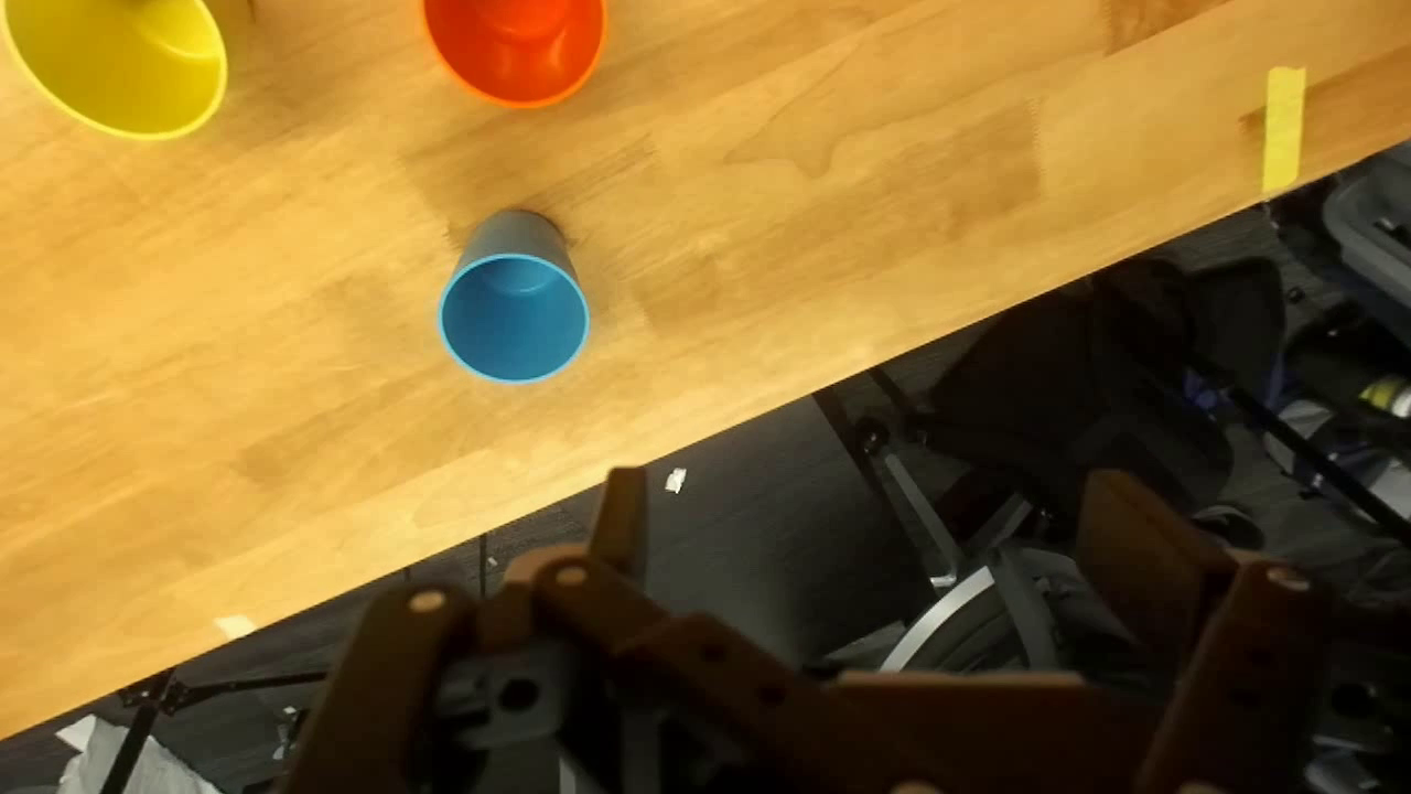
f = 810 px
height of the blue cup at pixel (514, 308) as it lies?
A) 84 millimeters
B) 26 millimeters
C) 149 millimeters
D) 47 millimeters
A) 84 millimeters
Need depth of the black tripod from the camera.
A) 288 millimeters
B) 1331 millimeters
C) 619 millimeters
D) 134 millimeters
B) 1331 millimeters
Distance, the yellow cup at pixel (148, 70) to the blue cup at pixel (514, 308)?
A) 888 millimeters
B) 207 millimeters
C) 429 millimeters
B) 207 millimeters
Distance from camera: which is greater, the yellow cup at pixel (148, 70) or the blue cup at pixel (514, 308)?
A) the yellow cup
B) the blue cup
B) the blue cup
